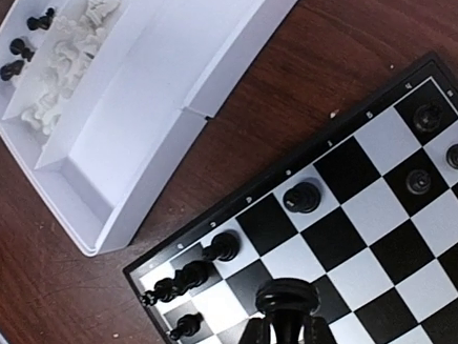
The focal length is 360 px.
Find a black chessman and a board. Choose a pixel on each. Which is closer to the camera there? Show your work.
Black chessman: at (302, 198), depth ≈ 22.0 cm
Board: at (454, 298), depth ≈ 19.5 cm
Comparison: 19.5 < 22.0
Answer: board
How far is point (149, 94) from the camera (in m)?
0.275
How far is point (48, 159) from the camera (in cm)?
27.1
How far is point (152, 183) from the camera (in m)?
0.246
